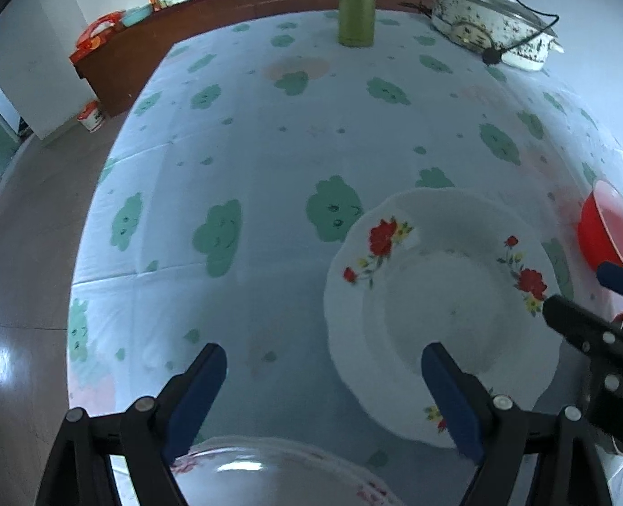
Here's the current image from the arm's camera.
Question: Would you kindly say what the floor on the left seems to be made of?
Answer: The floor seems to be made of smooth, shiny tiles.

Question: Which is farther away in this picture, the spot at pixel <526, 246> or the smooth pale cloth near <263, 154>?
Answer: the smooth pale cloth near <263, 154>

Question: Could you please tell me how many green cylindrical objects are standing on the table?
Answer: There is one green cylindrical object standing on the table.

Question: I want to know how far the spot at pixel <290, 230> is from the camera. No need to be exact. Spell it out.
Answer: twenty-one centimetres

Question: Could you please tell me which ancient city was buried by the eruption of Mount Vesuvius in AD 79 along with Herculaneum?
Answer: Pompeii was buried by that eruption along with Herculaneum.

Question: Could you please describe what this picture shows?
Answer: The picture shows a table covered with a pale cloth with green cloud-like shapes, holding a white floral plate, a clear-looking dish, a red bowl, a green cylinder and a pot-like appliance with a black cord, with dark gripper parts in the foreground.

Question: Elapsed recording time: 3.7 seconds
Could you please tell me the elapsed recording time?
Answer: The elapsed recording time is 3.7 seconds.

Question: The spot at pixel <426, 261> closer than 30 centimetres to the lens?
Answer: yes

